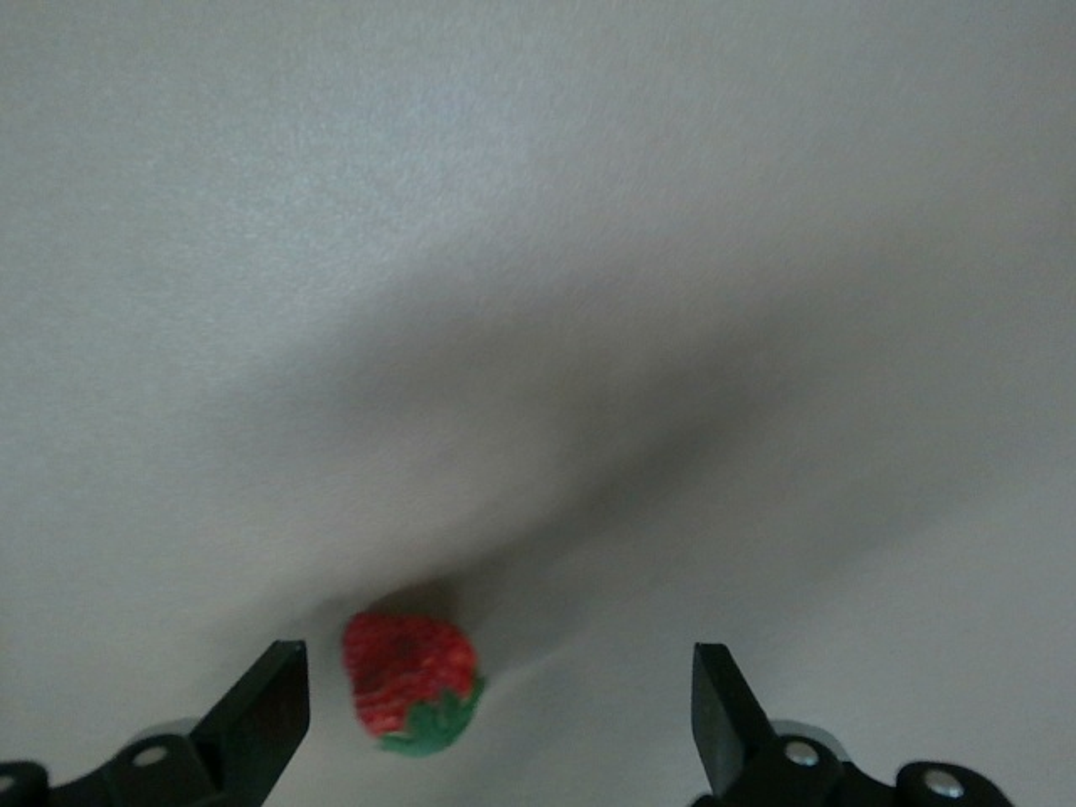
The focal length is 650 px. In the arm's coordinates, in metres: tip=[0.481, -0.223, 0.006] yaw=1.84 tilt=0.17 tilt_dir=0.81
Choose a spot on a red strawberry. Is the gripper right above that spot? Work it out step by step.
Red strawberry: at (416, 685)
Spot straight below the gripper: (500, 628)
Error right in the image ≈ -0.021 m
Error up in the image ≈ 0.000 m
Image right, in the arm's axes = (cos(yaw), sin(yaw)) = (cos(1.84), sin(1.84)) = (-0.266, 0.964)
Image up, in the arm's axes = (-sin(yaw), cos(yaw)) = (-0.964, -0.266)
Move = error right · image right + error up · image up = -0.021 · (-0.266, 0.964) + 0.000 · (-0.964, -0.266) = (0.006, -0.020) m
Target = tip + move = (0.481, -0.223) + (0.006, -0.020) = (0.487, -0.243) m
Length of the move = √(0.006² + (-0.020)²) = 0.021 m
Lined up (within 0.02 m)? 0.021 ≥ 0.02, so no
